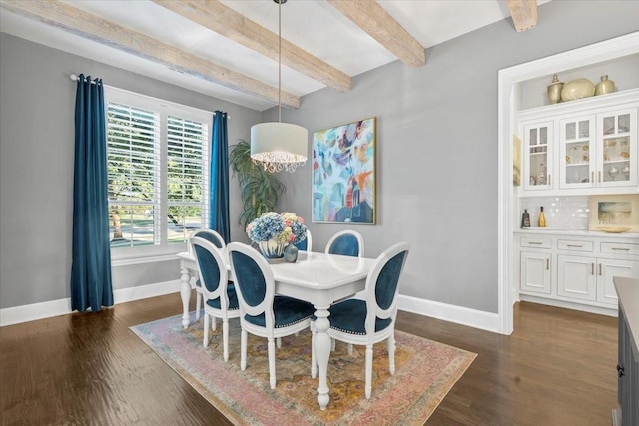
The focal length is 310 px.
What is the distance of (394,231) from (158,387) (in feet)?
9.00

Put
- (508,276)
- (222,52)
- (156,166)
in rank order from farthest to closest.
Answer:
(156,166), (222,52), (508,276)

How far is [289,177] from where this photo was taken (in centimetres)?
506

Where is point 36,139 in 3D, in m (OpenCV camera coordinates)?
(-3.00, -0.78, 3.28)

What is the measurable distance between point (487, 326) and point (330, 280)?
2019mm

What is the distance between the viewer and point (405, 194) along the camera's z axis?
360 centimetres

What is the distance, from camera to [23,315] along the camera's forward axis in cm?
321

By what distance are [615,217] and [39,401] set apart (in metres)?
5.70

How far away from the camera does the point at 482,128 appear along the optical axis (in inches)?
120

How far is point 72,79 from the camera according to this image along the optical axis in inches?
137

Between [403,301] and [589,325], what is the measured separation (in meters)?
1.81

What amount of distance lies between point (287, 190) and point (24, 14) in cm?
342

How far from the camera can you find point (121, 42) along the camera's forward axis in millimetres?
2957

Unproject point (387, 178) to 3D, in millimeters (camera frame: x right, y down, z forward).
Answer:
(831, -425, 3754)

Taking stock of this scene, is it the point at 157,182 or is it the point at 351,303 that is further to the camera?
the point at 157,182

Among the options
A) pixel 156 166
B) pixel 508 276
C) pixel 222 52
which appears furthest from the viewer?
pixel 156 166

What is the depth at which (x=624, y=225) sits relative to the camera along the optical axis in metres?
3.66

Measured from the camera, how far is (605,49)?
2457 millimetres

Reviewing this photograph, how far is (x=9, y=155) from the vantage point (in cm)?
313

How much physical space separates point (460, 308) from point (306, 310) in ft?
6.09

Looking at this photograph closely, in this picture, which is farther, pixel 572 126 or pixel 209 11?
pixel 572 126

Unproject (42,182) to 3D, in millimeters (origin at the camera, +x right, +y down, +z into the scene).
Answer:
(-2981, -333, 3324)
